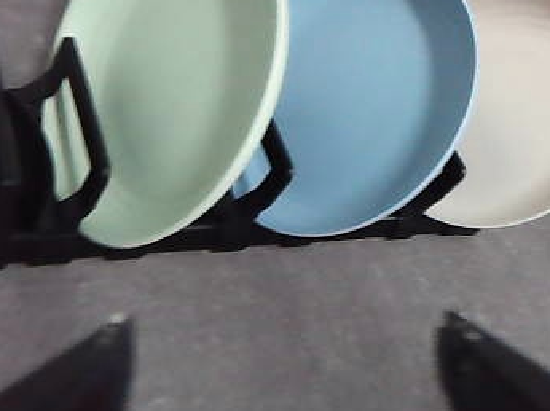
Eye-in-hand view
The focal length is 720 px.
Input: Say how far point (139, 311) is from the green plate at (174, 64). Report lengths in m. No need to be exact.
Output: 0.15
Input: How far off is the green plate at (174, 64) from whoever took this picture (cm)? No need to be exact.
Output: 43
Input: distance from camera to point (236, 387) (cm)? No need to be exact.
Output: 43
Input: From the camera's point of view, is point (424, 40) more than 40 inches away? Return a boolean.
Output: False
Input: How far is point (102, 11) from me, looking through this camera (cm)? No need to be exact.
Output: 46
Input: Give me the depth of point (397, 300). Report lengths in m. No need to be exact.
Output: 0.53
